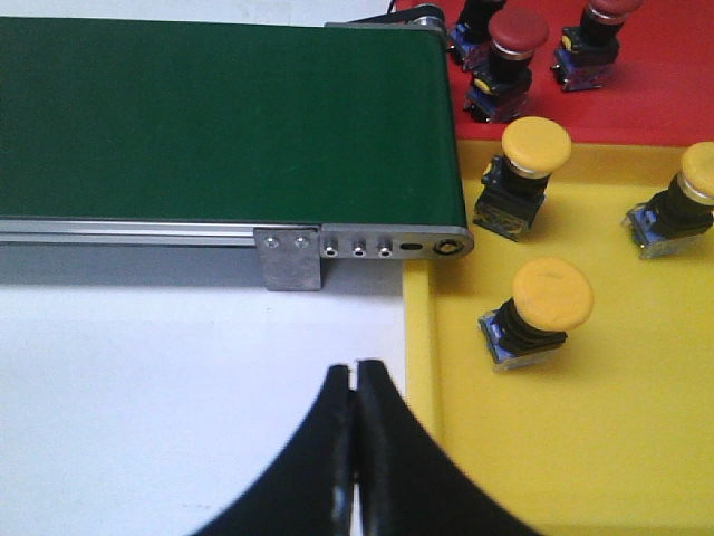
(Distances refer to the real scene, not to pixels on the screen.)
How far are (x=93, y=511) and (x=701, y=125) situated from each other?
46.9cm

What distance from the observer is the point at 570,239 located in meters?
0.362

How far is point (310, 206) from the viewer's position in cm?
28.7

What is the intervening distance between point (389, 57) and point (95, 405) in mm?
264

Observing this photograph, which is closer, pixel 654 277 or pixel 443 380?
pixel 443 380

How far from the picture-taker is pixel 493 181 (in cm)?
33.3

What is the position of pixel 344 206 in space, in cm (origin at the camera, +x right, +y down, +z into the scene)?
(-0.5, -2.6, 28.7)

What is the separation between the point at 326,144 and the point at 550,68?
0.231 m

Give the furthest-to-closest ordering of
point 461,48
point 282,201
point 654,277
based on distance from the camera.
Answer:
1. point 461,48
2. point 654,277
3. point 282,201

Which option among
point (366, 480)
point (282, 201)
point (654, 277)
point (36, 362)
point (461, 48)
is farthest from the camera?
point (461, 48)

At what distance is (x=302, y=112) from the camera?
1.044 ft

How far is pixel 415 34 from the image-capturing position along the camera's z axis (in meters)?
0.353

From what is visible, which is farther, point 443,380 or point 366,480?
point 443,380

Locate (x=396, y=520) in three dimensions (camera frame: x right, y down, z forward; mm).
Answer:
(5, 30, 63)

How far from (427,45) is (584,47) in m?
0.129

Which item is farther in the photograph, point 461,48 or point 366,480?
point 461,48

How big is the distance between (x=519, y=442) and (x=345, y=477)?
0.818 feet

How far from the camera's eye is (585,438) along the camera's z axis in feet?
0.978

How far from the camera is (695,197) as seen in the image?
30.3cm

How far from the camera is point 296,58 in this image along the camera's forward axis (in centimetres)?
33.8

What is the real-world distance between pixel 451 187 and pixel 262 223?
10.2 cm

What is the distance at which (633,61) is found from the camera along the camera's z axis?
447 millimetres

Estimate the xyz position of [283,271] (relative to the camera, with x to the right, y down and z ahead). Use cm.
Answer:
(-4.0, 1.0, 31.5)
